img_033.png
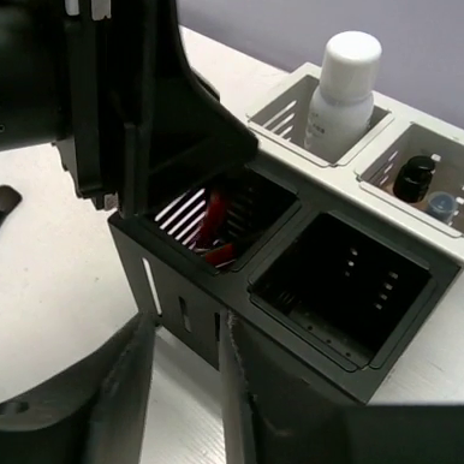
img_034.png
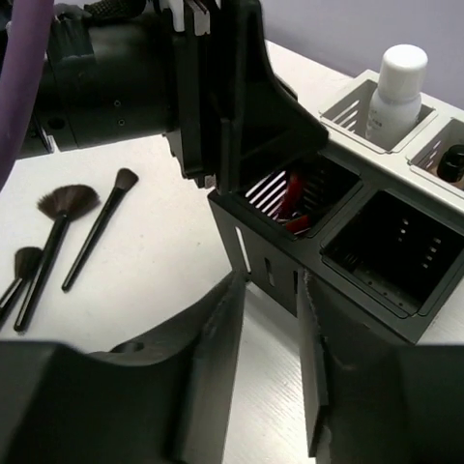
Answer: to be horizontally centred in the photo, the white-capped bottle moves left.
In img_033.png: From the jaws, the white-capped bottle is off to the right as seen in the photo.
